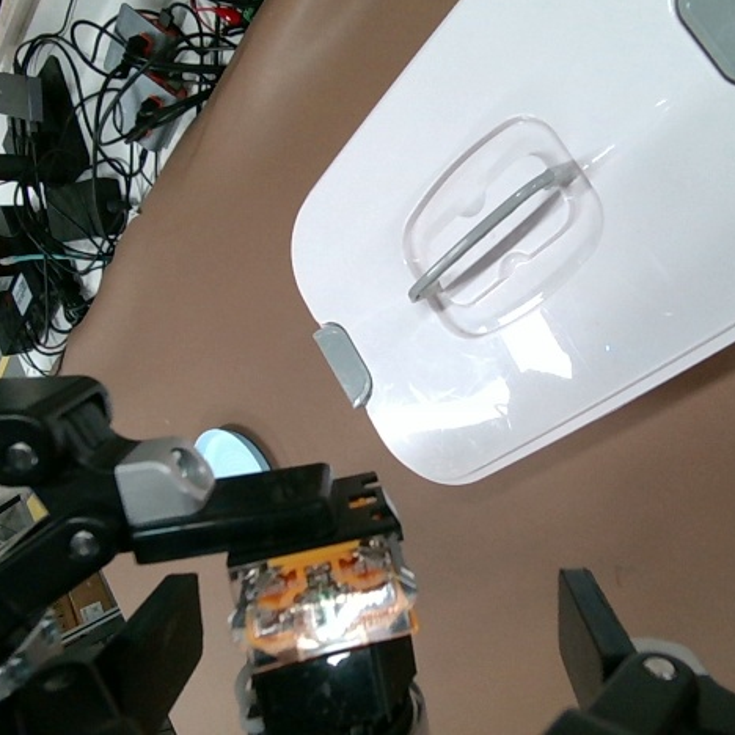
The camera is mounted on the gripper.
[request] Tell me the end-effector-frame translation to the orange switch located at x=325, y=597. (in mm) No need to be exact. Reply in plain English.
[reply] Roughly 18 millimetres to the left, 16 millimetres down and 22 millimetres forward.
